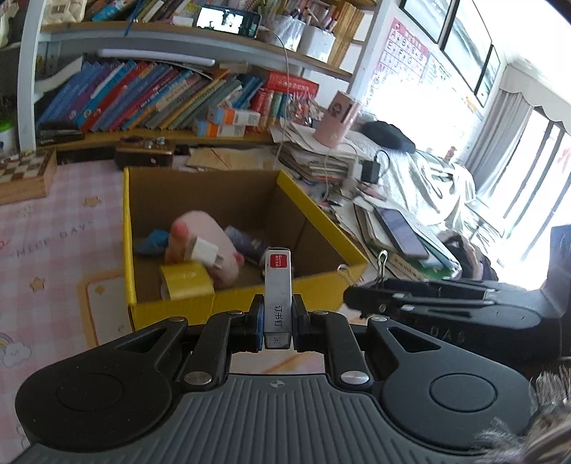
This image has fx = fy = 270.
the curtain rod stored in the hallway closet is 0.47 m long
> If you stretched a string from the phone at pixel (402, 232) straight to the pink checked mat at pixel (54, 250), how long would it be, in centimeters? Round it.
63
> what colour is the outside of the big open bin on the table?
yellow
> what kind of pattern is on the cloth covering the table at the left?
a checked grid
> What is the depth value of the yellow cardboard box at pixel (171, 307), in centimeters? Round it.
18
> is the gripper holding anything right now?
yes, it has a small, narrow white box between its fingers.
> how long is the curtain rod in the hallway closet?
0.47 m
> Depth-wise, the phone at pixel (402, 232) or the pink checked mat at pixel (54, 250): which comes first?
pink checked mat
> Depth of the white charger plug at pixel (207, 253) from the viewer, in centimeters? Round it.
29
